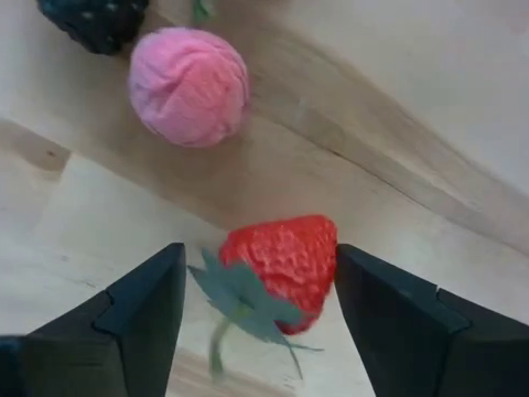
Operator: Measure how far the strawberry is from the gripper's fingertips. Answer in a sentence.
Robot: Distance from the claw tips to the strawberry is estimated at 1.2 centimeters.
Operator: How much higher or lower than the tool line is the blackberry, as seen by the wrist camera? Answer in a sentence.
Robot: Measured in the wrist cam image, the blackberry's vertical distance from the end effector's aim line is 6.5 centimeters up.
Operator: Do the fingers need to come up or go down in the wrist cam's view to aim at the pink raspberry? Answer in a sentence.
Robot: To aim directly at the pink raspberry, the end effector must shift, in its own camera frame, up.
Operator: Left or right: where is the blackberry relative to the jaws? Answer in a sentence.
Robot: From the hand's current position, the blackberry is to the left.
